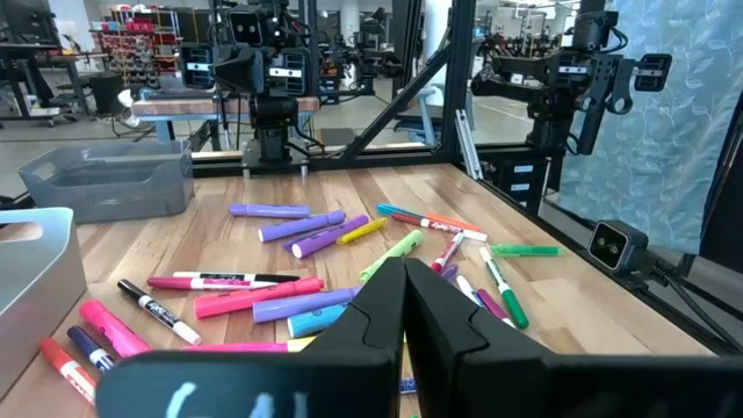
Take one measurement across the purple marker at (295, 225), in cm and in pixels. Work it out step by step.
Physical span ≈ 11.9 cm
Edges: (259, 235), (344, 214)
Apparent span = √((344 − 259)² + (235 − 214)²) = 88 px
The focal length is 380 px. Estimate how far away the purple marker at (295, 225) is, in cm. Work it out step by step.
Depth = focal length × physical span / apparent span = 380 × 11.9 / 88 = 51.4 cm
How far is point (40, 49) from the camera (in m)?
3.80
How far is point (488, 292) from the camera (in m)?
0.39
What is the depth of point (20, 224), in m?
0.37
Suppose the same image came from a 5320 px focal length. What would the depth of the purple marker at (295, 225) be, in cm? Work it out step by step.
Depth = focal length × physical span / apparent span = 5320 × 11.9 / 88 = 719.4 cm
